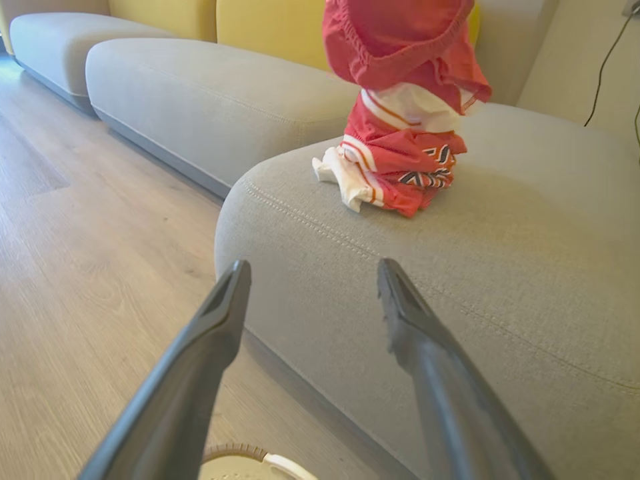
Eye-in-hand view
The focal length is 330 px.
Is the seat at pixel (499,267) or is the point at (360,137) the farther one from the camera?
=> the point at (360,137)
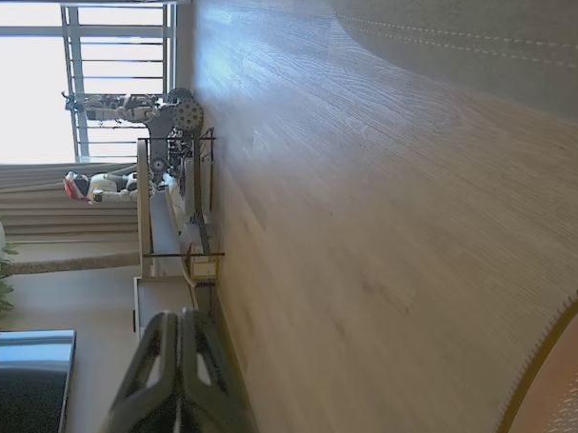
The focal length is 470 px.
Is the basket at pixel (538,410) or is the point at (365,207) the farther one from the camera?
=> the point at (365,207)
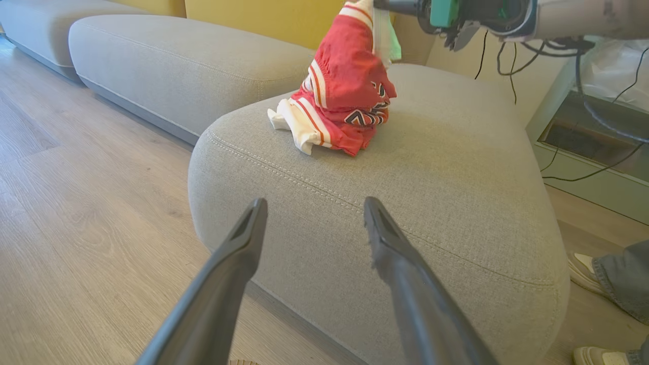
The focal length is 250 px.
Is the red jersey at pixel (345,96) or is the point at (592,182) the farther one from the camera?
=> the point at (592,182)
